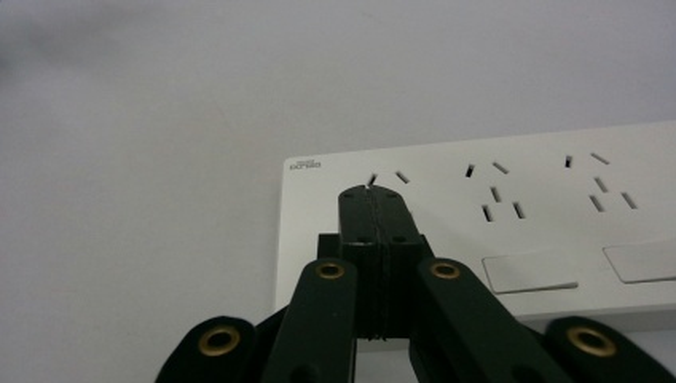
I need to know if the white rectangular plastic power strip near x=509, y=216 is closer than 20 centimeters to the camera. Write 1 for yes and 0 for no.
1

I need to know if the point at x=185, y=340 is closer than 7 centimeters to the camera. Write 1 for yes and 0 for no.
1

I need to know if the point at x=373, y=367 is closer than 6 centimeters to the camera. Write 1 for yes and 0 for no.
0

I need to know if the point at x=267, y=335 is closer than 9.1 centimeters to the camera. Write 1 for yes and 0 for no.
1

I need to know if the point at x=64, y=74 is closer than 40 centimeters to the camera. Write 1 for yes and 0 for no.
1

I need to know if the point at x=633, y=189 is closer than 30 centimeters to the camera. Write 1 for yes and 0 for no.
1

